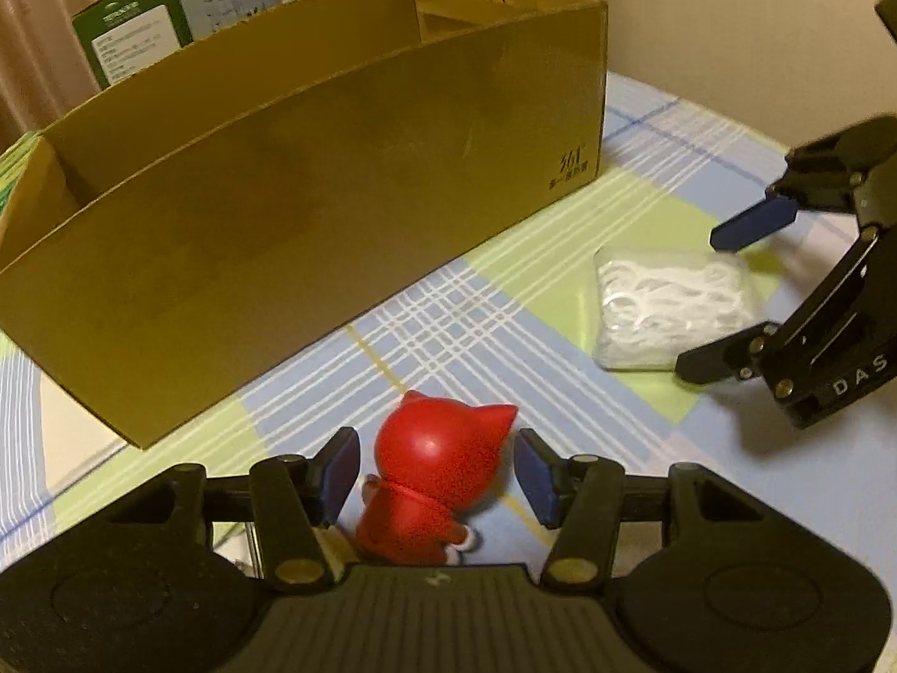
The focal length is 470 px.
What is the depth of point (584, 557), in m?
0.063
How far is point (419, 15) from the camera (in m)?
0.343
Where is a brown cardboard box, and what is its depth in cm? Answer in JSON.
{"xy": [190, 229], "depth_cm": 15.8}
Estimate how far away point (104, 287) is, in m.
0.148
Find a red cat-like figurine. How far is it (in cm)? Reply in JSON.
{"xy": [436, 446], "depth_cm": 15.2}
